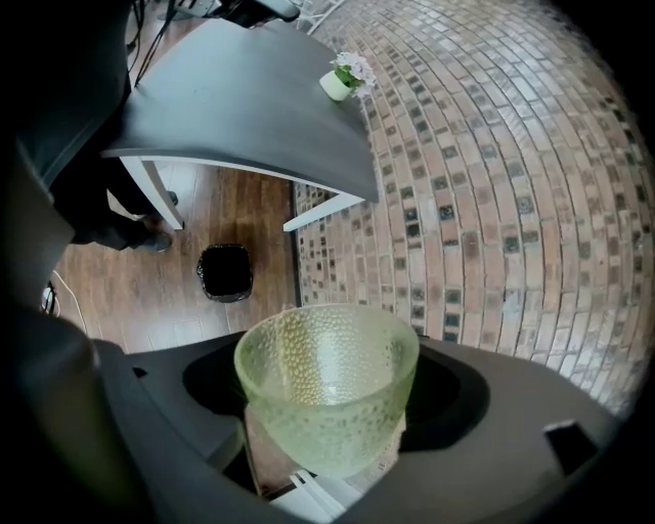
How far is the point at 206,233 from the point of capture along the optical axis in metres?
0.799

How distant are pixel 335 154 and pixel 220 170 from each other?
2.970 feet

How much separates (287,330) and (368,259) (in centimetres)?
57.4

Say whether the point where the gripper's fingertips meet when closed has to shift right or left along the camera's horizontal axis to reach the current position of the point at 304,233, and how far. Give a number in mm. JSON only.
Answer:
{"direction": "left", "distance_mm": 152}

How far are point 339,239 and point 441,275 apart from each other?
0.480m

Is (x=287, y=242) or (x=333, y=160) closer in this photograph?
(x=333, y=160)

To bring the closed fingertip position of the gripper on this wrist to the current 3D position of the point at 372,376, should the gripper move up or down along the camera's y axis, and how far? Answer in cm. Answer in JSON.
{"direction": "down", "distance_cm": 3.5}

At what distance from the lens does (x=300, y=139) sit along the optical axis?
351 mm

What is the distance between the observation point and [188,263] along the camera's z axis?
2.399 ft

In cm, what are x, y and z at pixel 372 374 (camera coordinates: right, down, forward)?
(3.2, 8.6, 9.5)

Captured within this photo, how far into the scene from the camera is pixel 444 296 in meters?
0.414

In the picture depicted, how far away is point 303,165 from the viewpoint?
355 millimetres

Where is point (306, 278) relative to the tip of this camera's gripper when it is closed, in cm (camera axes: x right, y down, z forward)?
(-13.9, 9.1, 90.5)

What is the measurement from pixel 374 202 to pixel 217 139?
534mm

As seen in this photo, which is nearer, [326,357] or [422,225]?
[326,357]

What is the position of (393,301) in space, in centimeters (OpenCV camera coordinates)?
(25.1, 17.0, 55.6)

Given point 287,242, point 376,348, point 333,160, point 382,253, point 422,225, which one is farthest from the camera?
point 287,242

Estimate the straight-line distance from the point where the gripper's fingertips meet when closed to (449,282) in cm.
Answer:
48.4

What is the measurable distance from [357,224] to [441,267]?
1.249 feet

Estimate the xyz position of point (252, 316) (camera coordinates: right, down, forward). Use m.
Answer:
(-0.512, 0.400, 0.938)

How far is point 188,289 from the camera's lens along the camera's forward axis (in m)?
0.720

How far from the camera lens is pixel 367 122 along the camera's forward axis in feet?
1.872

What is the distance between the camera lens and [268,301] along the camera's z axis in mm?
1014

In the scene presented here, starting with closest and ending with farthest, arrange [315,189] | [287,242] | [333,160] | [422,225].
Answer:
[333,160], [422,225], [315,189], [287,242]

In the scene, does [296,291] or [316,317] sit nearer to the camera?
[316,317]

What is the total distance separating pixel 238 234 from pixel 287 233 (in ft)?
1.130

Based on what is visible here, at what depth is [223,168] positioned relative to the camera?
0.858 m
